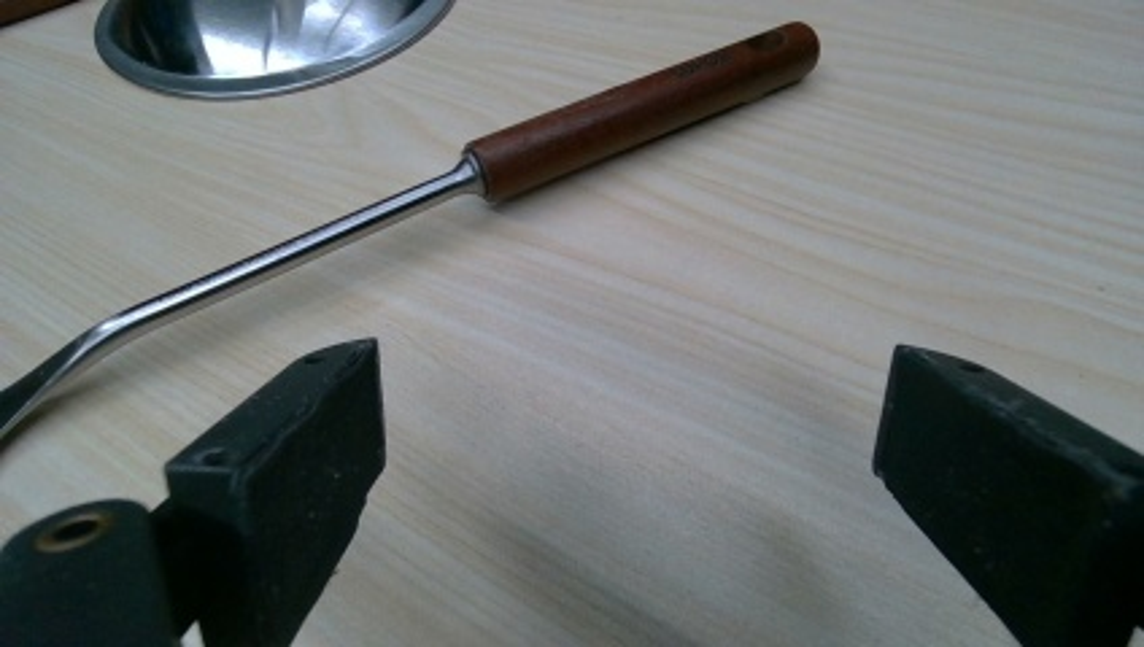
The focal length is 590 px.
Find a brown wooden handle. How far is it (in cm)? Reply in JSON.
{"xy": [546, 146], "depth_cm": 16.5}
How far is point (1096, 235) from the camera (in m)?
0.154
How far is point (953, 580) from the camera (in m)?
0.108
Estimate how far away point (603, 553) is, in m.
0.115
